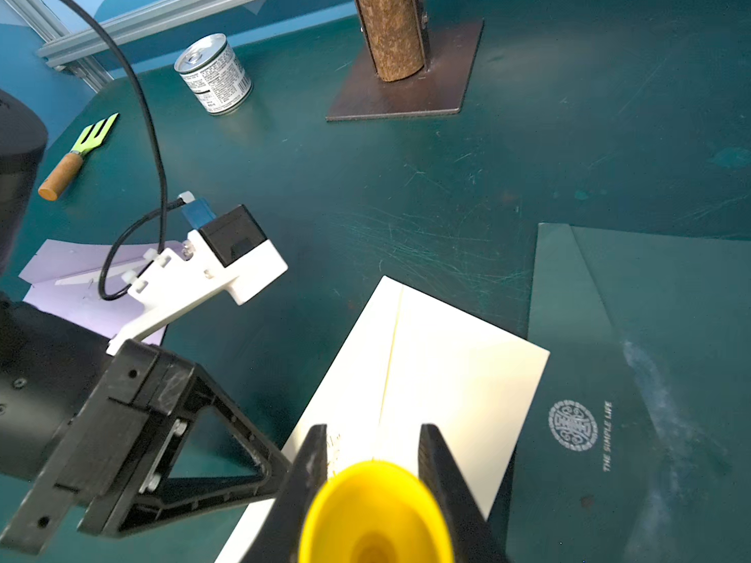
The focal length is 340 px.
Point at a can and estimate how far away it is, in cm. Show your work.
Pixel: (207, 65)
Edge pixels: (193, 92), (236, 58)
Apparent size = sqrt((236 - 193)^2 + (92 - 58)^2) = 55 px
Physical size: about 7.0 cm
Depth = focal length * physical size / apparent size = 340 * 7.0 / 55 = 43.3 cm
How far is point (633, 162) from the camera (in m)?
0.242
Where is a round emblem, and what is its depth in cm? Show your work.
Pixel: (571, 419)
Edge pixels: (558, 440), (588, 410)
Apparent size = sqrt((588 - 558)^2 + (440 - 410)^2) = 42 px
Physical size: about 2.2 cm
Depth = focal length * physical size / apparent size = 340 * 2.2 / 42 = 17.8 cm
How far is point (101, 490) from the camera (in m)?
0.122
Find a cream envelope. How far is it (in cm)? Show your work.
Pixel: (425, 364)
Edge pixels: (331, 365), (513, 448)
Apparent size = sqrt((513 - 331)^2 + (448 - 365)^2) = 200 px
Physical size: about 11.4 cm
Depth = focal length * physical size / apparent size = 340 * 11.4 / 200 = 19.4 cm
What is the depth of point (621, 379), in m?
0.177
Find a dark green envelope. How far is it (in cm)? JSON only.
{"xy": [659, 317], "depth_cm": 18.6}
